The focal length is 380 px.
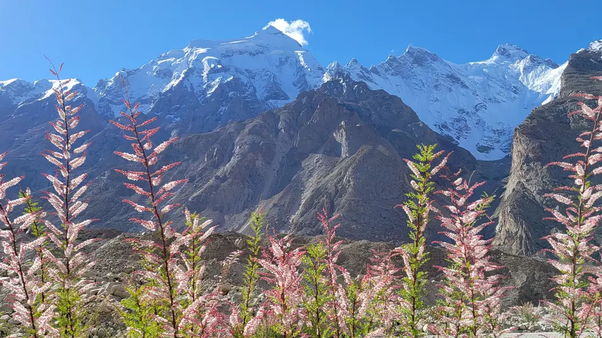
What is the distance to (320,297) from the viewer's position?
174 inches

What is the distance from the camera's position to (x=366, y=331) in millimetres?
4834

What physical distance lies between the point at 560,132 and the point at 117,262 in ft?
246

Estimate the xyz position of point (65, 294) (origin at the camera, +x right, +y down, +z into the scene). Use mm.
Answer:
(-2554, 1380, 4384)

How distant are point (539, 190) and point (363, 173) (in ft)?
102

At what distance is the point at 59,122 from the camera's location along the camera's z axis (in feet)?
14.1

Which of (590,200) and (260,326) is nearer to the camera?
(590,200)

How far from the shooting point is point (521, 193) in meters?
59.4

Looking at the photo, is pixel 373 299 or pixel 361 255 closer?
pixel 373 299

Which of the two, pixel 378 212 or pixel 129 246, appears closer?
pixel 129 246

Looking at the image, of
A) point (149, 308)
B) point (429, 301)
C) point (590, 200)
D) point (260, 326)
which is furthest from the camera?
point (429, 301)

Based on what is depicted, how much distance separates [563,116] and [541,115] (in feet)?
12.1

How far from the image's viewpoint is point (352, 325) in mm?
4441

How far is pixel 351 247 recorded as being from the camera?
2747 cm

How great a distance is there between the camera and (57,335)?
4.35 metres

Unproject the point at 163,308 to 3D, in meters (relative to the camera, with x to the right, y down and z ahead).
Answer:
(-1.52, 1.56, 4.38)

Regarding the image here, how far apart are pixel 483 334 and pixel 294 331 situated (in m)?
2.27

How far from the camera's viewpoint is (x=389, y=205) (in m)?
69.8

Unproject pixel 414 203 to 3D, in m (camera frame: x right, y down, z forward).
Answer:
(1.49, 0.46, 4.80)

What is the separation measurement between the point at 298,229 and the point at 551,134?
50300 millimetres

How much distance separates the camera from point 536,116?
70.5m

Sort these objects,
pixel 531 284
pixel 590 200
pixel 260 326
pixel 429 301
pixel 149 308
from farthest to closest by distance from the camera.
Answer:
pixel 531 284, pixel 429 301, pixel 260 326, pixel 149 308, pixel 590 200

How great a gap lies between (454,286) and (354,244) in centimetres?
2378
